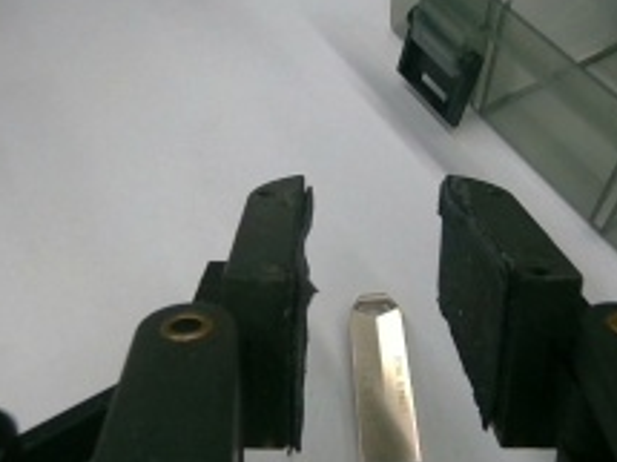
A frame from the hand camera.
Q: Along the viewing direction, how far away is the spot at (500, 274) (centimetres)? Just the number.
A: 7.0
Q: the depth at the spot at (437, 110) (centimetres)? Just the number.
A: 17.7
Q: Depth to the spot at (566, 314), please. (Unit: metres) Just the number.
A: 0.068
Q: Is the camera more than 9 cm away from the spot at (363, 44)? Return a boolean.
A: true
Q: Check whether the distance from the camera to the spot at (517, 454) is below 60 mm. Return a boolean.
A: false
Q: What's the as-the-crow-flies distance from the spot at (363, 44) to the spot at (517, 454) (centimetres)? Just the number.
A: 13.2
